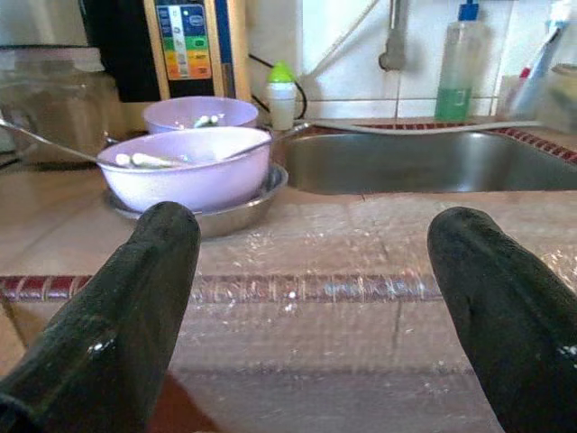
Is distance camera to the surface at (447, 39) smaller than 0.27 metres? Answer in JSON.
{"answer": false}
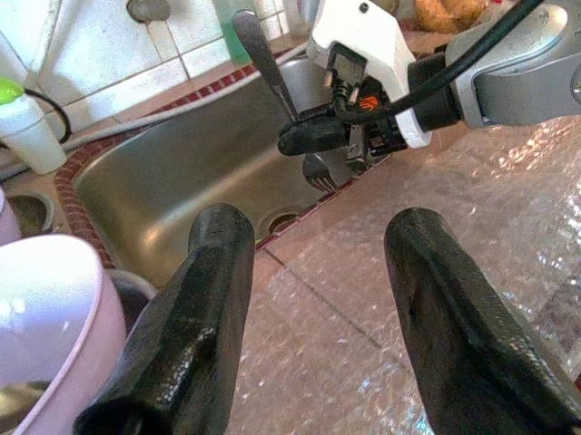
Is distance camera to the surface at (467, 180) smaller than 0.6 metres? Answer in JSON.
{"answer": true}
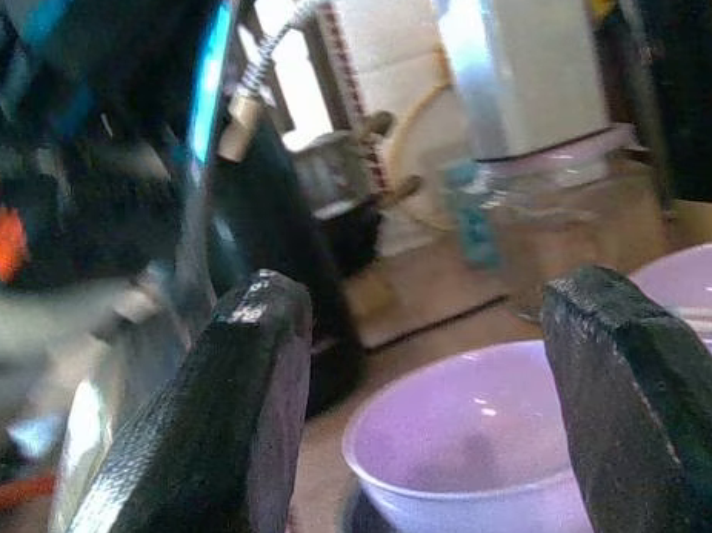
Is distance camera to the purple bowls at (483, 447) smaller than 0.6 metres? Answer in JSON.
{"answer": true}
